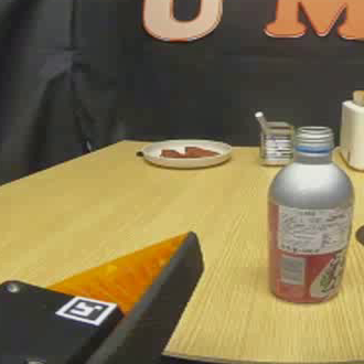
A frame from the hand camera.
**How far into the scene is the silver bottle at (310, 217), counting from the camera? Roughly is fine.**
22 centimeters

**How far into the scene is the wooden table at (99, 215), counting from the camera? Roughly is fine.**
50 centimeters

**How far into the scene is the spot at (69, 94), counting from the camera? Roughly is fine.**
106 centimeters

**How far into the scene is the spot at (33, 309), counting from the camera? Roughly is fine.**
9 centimeters

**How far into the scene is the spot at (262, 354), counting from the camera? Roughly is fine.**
22 centimeters

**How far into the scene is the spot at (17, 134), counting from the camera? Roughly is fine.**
100 centimeters

